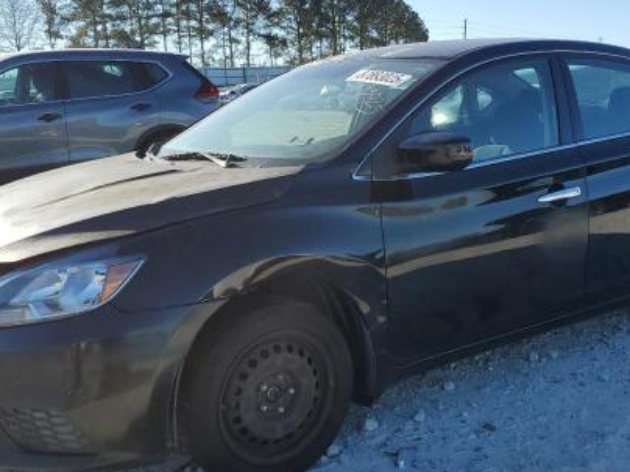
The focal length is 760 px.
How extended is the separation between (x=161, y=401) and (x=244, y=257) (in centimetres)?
56

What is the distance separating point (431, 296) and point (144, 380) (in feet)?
4.05

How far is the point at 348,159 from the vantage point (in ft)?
9.97

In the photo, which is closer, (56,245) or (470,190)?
(56,245)

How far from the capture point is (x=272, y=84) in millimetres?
4206

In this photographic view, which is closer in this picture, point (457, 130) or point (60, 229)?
point (60, 229)

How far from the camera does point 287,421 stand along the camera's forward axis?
2.87 metres

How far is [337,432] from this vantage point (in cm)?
305

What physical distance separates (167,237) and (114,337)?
15.0 inches

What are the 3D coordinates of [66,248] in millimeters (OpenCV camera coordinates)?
(-820, 41, 2538)

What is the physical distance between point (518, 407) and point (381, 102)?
1527mm

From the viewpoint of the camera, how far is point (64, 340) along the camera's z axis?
243 cm

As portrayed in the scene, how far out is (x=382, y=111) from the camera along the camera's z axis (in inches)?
126

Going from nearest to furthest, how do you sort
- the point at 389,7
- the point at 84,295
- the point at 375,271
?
the point at 84,295, the point at 375,271, the point at 389,7

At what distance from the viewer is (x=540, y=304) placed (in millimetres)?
3530

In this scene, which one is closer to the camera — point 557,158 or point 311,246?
point 311,246

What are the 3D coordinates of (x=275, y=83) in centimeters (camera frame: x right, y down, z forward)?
(-22, -84, 420)

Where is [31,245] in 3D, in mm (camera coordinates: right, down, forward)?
(-949, 32, 2584)

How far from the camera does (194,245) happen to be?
103 inches

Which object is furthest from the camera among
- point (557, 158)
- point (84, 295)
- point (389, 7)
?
point (389, 7)

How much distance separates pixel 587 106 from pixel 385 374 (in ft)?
5.88

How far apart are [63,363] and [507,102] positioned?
7.56 ft

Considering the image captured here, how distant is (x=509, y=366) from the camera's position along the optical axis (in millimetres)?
3897
